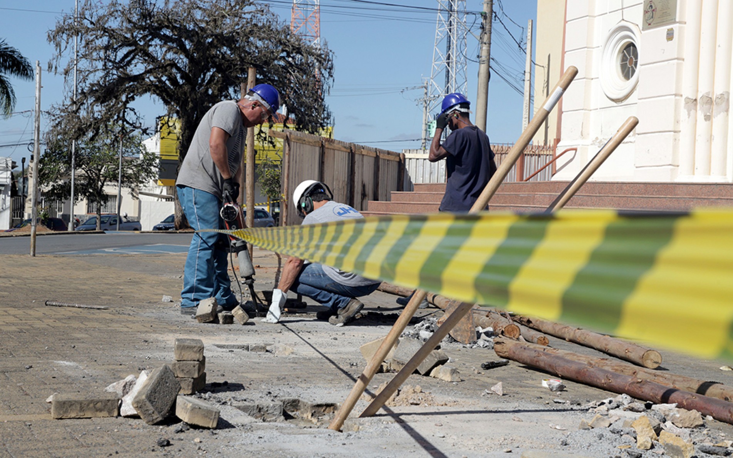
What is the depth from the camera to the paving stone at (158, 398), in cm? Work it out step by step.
Edge pixels: (172, 372), (142, 419)
Actual span across the view ≈ 24.0 cm
Span in pixels = √((172 − 142)² + (419 − 372)²) = 56 px
Focal length ≈ 700 px
Distance from the camera = focal length × actual span ÷ span in pixels = 700 × 24.0 ÷ 56 = 300.0 cm
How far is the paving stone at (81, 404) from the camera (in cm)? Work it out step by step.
Edge pixels: (51, 406), (118, 404)
Actual span across the view ≈ 29.0 cm
Span in pixels = √((118 − 51)² + (406 − 404)²) = 67 px
Distance from the camera = focal length × actual span ÷ span in pixels = 700 × 29.0 ÷ 67 = 303.0 cm
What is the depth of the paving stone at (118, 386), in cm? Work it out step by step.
Edge pixels: (105, 390), (135, 376)
Actual span across the view ≈ 15.9 cm
Span in pixels = √((135 − 105)² + (390 − 376)²) = 33 px
Distance from the camera = focal length × actual span ÷ span in pixels = 700 × 15.9 ÷ 33 = 337.3 cm
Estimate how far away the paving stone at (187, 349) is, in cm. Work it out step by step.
Edge pixels: (174, 349), (203, 349)
Actual span across the view ≈ 14.3 cm
Span in pixels = 203 − 174 = 29 px
Distance from the camera = focal length × actual span ÷ span in pixels = 700 × 14.3 ÷ 29 = 345.2 cm
